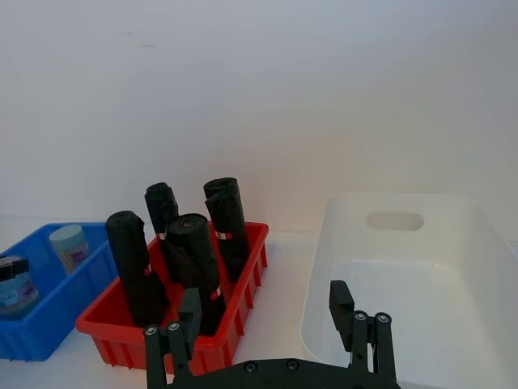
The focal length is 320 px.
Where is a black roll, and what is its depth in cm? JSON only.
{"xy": [222, 190], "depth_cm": 42.5}
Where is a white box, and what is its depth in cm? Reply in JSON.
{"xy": [419, 258], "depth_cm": 47.4}
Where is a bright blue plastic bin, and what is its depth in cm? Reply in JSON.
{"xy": [31, 338], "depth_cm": 37.5}
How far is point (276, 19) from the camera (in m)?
0.470
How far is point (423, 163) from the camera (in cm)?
50.2
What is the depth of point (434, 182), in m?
0.510
